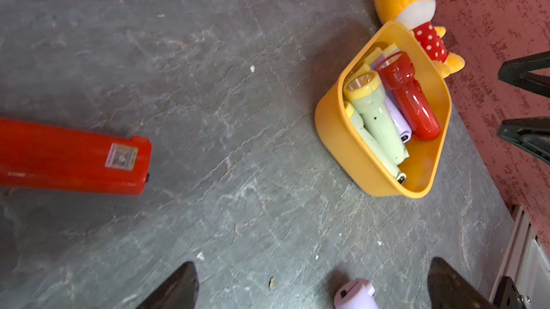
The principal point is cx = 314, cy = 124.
Prompt: Quick one: the red flashlight relative to the gripper fingertips, in cm, axes x right, y down, z forward?
Response: (-15.5, -3.6, 5.6)

